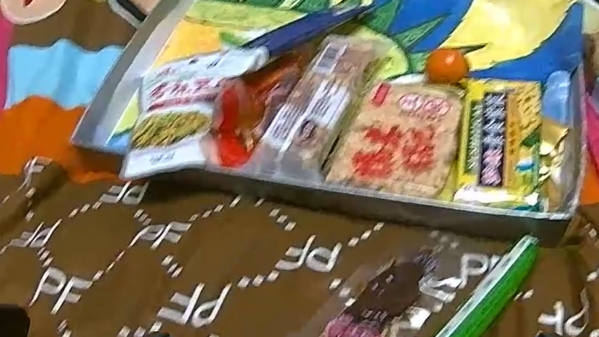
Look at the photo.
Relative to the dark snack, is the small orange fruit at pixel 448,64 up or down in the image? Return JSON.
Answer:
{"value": "up"}
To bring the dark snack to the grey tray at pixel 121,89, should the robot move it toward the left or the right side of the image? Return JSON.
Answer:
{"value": "left"}
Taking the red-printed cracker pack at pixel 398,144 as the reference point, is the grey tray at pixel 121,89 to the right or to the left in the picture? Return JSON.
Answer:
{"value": "left"}
